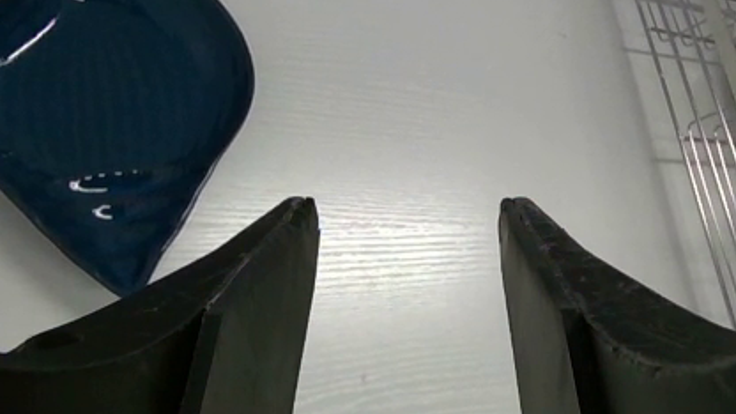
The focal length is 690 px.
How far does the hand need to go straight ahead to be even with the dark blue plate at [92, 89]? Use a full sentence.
The axial distance from the jaws to the dark blue plate at [92, 89] is 172 mm.
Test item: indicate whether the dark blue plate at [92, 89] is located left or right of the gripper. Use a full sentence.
With respect to the fingers, the dark blue plate at [92, 89] is located on the left.
